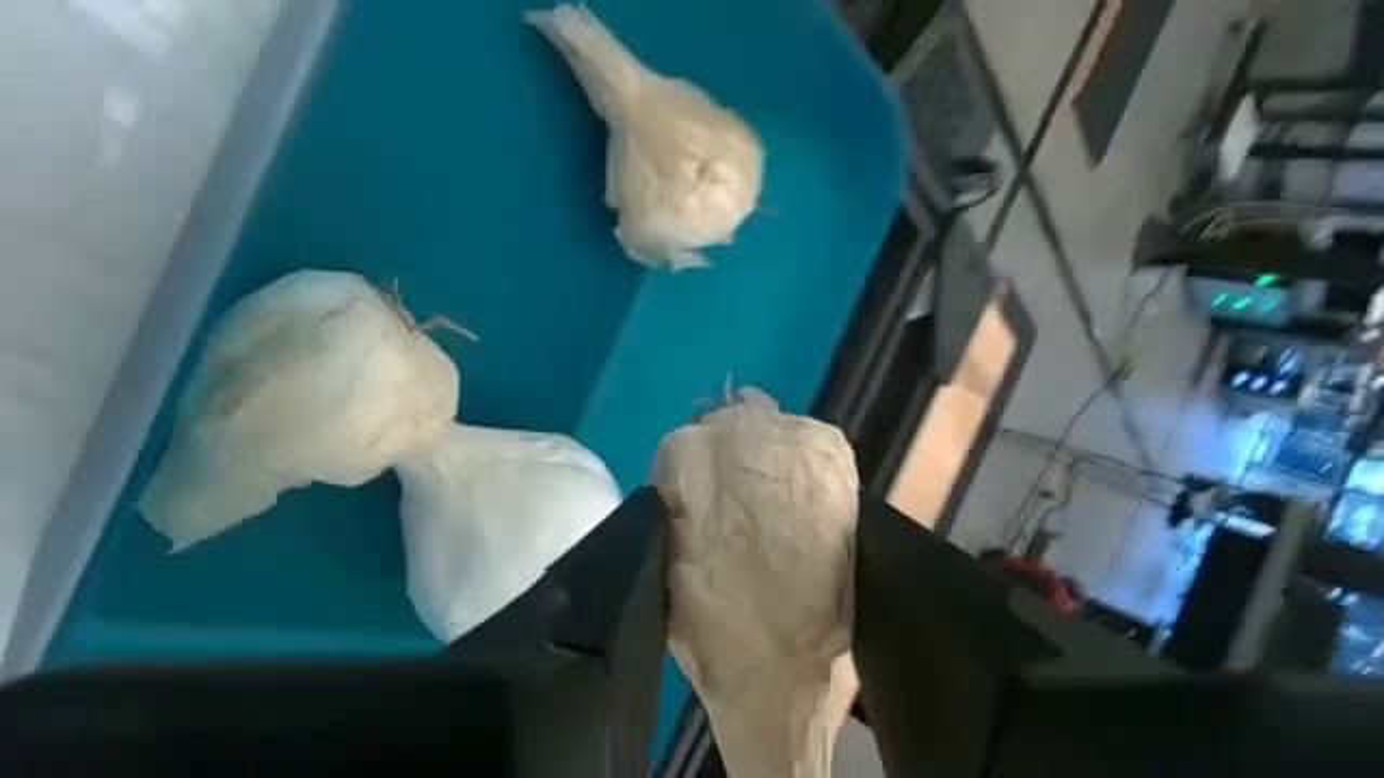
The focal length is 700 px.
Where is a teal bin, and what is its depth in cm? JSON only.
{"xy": [435, 180], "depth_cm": 16.1}
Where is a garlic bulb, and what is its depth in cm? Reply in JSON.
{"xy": [325, 387], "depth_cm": 12.4}
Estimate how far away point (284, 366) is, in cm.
12.2
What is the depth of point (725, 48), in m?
0.15
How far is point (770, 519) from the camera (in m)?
0.09
